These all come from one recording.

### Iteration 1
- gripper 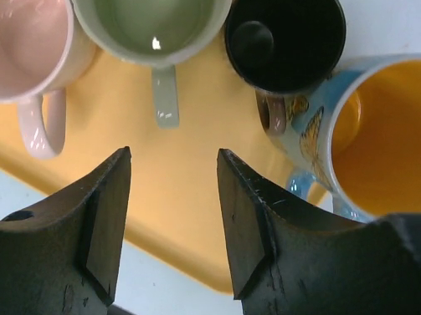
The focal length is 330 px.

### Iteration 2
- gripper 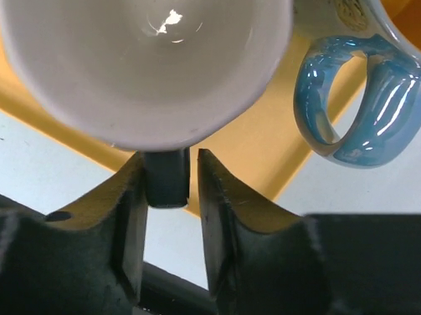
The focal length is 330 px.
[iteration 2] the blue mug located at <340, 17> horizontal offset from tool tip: Right 5.3cm.
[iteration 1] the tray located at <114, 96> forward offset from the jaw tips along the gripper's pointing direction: 10.2cm.
